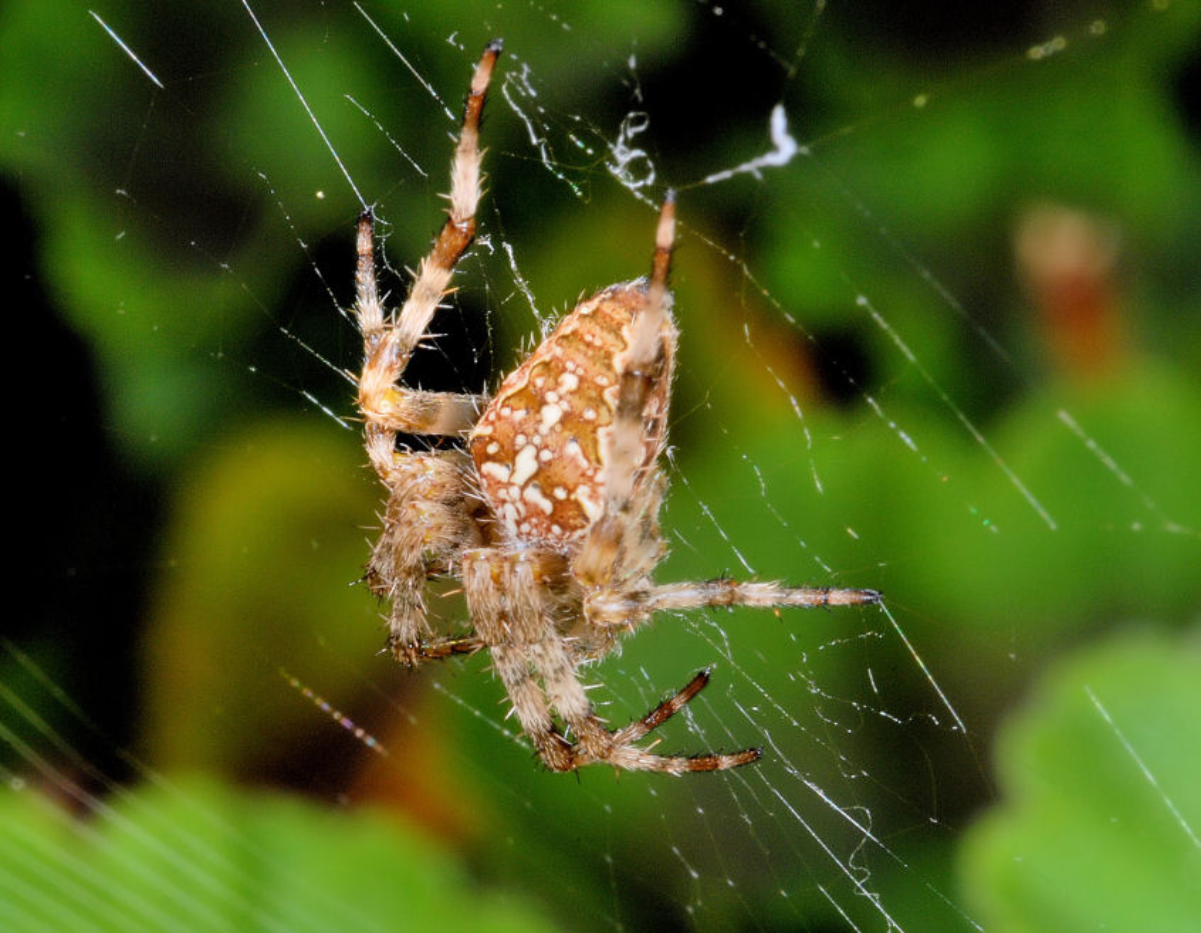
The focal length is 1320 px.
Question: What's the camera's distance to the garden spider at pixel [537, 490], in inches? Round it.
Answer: 2 in

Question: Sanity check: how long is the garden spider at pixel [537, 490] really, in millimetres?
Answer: 27 mm

